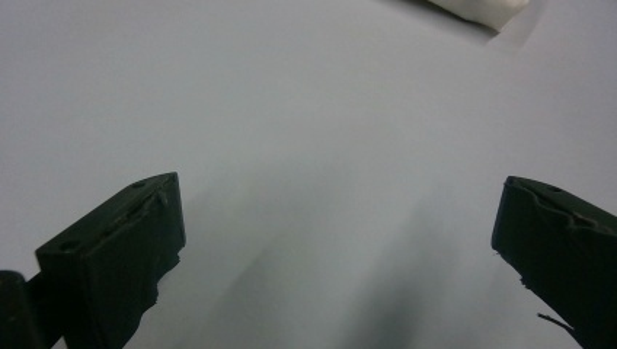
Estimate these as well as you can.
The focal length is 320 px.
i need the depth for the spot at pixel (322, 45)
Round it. 20 cm.
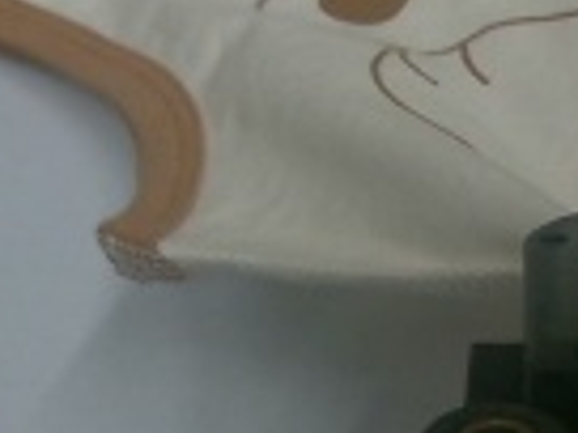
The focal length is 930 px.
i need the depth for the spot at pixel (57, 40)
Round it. 23 cm.
